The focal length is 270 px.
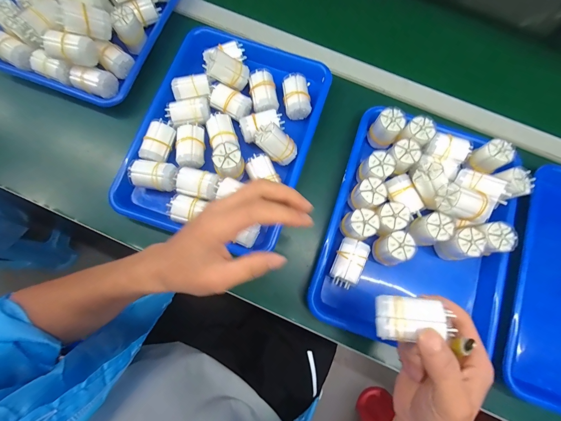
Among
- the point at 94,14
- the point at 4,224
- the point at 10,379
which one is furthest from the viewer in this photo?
the point at 4,224

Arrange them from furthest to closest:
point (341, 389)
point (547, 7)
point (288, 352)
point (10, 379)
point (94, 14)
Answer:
point (547, 7)
point (341, 389)
point (288, 352)
point (94, 14)
point (10, 379)

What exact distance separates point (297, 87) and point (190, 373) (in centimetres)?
45.0

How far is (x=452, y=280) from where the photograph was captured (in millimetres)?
408

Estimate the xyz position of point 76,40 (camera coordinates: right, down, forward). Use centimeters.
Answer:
(-28.9, -24.0, 38.7)

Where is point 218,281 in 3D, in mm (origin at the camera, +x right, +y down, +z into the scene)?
(-54, 61, 235)

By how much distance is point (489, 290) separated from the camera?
37.7cm

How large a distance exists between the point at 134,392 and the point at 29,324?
133 mm

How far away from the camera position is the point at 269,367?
50.0cm

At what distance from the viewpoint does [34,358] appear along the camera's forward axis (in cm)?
29.2

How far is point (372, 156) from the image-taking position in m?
0.373

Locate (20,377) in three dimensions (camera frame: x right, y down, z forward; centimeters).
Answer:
(-25.8, 16.5, 27.1)

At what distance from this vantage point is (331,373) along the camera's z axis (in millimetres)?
1017

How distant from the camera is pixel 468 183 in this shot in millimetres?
372

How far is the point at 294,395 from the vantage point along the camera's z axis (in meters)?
0.486

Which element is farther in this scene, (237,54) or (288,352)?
(288,352)

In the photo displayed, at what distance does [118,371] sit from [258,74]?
0.425 m

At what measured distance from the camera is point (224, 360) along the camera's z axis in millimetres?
498

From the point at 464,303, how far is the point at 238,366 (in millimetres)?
387

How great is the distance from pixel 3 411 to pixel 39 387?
3.3cm

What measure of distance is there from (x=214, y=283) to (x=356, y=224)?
0.200 m

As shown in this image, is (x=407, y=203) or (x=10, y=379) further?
(x=407, y=203)

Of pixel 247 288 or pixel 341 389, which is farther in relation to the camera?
pixel 341 389
